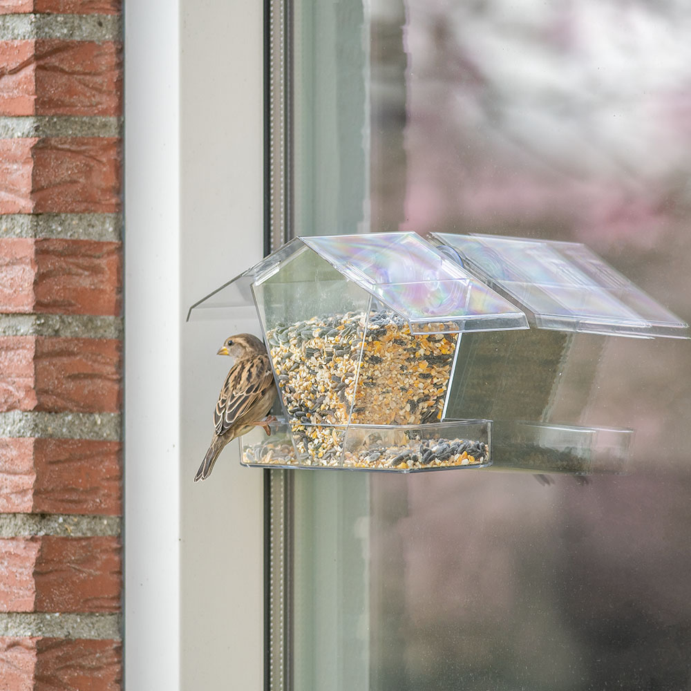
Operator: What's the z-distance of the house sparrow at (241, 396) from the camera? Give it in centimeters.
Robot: ~121.0 cm
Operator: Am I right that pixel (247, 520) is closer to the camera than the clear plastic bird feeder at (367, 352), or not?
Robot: no
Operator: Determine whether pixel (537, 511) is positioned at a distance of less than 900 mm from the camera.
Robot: no
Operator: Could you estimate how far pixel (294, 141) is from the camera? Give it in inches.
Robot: ~53.9 in
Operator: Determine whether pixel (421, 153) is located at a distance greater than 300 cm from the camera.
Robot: no
